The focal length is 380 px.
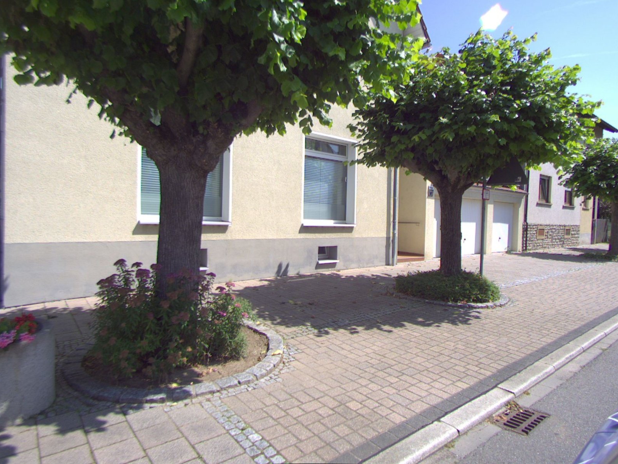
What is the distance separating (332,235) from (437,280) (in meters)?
3.20

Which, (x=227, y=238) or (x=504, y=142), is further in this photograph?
(x=227, y=238)

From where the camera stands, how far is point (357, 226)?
405 inches

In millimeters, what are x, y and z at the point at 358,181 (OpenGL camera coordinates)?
(1327, 1292, -10220)

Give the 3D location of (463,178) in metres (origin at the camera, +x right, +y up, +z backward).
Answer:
(2.89, 0.96, -7.14)

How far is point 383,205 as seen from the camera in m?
10.9

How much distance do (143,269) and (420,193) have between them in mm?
10840

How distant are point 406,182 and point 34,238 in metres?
10.7

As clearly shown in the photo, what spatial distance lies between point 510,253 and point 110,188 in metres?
14.4

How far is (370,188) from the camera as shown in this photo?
10.6m

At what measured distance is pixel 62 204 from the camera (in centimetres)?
606

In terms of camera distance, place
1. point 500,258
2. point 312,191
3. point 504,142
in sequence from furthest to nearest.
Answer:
point 500,258 → point 312,191 → point 504,142

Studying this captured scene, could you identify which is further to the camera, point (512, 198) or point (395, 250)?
point (512, 198)

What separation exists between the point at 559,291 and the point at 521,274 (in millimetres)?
2115

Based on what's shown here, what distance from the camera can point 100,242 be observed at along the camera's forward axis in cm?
640

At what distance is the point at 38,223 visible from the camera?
5.87 meters

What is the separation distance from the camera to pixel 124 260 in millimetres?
3707

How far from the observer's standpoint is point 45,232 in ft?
19.4

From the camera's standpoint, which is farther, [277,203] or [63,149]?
[277,203]

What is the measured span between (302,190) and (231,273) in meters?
2.54

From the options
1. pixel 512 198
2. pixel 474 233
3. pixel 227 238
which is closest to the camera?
pixel 227 238

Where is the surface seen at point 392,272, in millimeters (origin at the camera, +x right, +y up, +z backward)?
(2116, -974, -9659)

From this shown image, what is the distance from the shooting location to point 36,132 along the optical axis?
5.80 metres
